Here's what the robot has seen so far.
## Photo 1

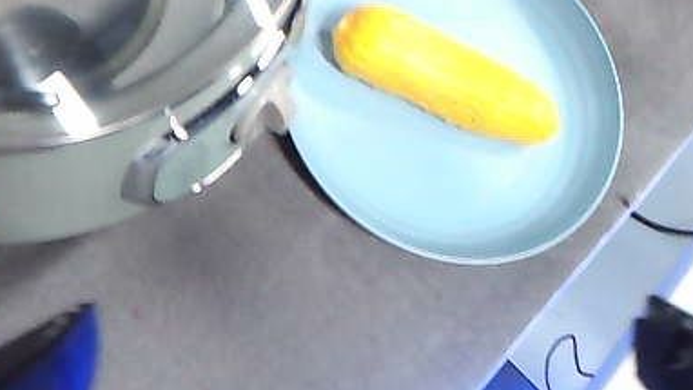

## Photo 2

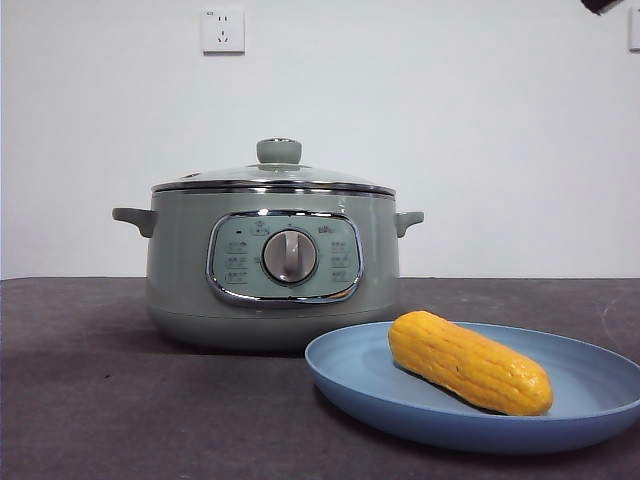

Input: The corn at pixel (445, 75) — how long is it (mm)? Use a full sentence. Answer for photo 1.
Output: A ruler laid along the corn at pixel (445, 75) would read about 134 mm.
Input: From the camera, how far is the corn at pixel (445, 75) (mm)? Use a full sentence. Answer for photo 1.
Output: The corn at pixel (445, 75) is at a depth of 428 mm.
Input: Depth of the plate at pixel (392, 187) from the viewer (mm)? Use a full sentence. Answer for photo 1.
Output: From the look of it, the plate at pixel (392, 187) is 432 mm from the camera.
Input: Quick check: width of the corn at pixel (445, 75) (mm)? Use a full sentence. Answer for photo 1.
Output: In reality, the corn at pixel (445, 75) is 42 mm wide.
